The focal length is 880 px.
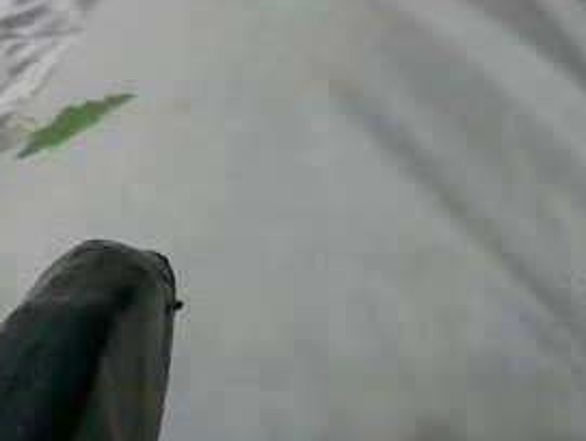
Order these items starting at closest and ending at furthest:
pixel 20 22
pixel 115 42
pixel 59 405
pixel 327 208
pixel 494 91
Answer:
pixel 59 405 → pixel 327 208 → pixel 494 91 → pixel 115 42 → pixel 20 22

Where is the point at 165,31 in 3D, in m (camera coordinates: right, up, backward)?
(-0.054, 0.081, -0.381)

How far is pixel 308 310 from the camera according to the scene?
23.7 centimetres

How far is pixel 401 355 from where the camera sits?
0.226 m

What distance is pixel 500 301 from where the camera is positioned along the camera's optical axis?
0.234 m

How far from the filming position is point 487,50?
0.341 m

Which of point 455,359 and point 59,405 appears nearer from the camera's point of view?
point 59,405

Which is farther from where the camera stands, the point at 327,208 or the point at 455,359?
the point at 327,208

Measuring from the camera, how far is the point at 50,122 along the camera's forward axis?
35.1 cm

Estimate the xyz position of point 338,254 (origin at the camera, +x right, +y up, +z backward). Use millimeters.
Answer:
(13, -9, -249)

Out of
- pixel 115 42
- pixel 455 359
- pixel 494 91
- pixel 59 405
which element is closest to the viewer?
pixel 59 405

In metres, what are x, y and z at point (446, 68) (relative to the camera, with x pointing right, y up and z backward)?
(0.058, 0.057, -0.330)

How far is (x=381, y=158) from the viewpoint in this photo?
0.280 meters

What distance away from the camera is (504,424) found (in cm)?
21.6

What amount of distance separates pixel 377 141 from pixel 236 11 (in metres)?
0.121

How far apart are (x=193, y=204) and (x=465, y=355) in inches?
3.77

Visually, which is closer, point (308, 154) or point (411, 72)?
point (308, 154)

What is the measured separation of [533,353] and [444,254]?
0.039 metres

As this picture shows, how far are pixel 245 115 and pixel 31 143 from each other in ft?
0.294

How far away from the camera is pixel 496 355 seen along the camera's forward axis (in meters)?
0.224

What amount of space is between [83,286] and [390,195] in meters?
0.191

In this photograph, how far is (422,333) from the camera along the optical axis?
22.9 cm

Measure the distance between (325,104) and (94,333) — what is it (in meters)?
0.237
